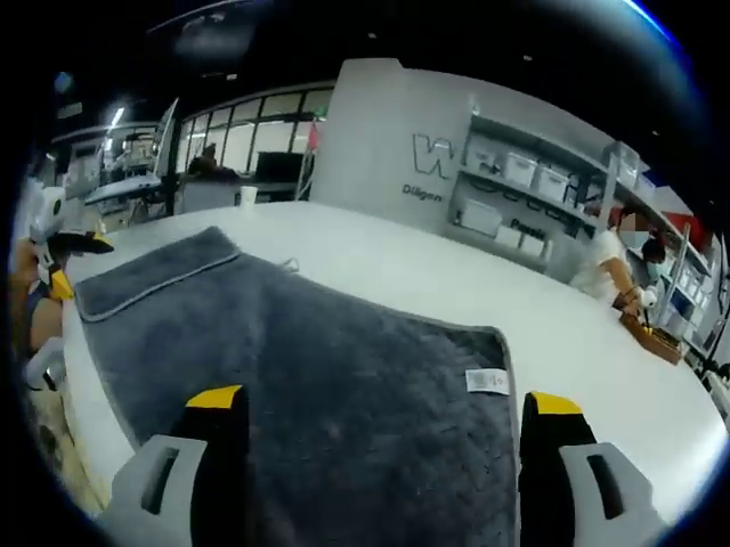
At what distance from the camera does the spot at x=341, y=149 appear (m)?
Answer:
about 2.58 m
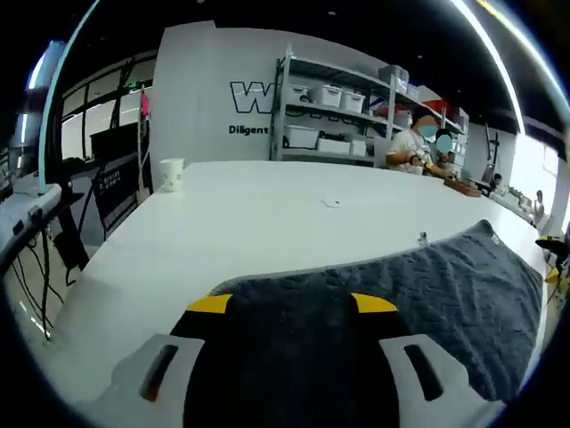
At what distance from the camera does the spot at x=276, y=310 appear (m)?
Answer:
about 0.16 m
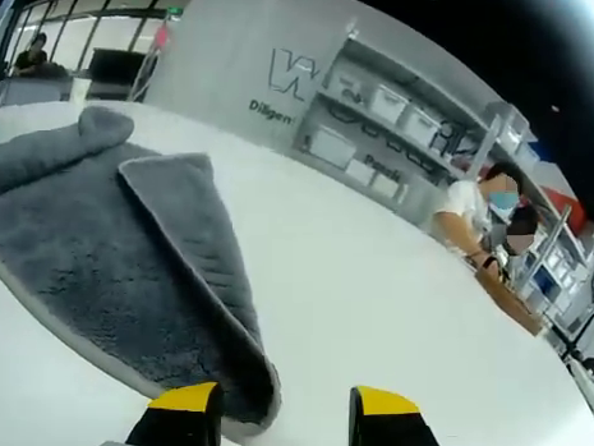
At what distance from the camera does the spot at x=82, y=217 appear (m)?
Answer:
about 0.17 m
